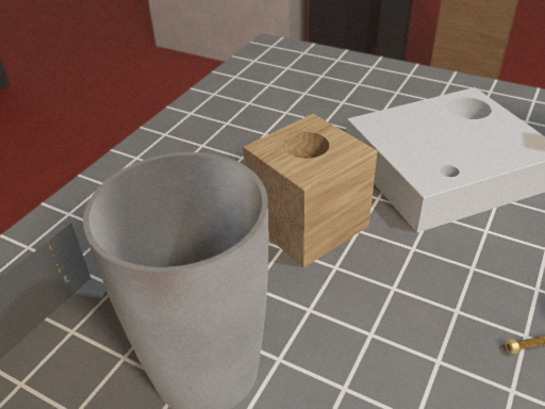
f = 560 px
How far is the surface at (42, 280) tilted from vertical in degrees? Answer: 0°
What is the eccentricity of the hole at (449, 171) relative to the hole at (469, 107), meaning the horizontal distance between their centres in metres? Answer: 0.089 m
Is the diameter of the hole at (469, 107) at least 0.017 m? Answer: yes
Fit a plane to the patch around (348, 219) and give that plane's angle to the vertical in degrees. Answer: 0°
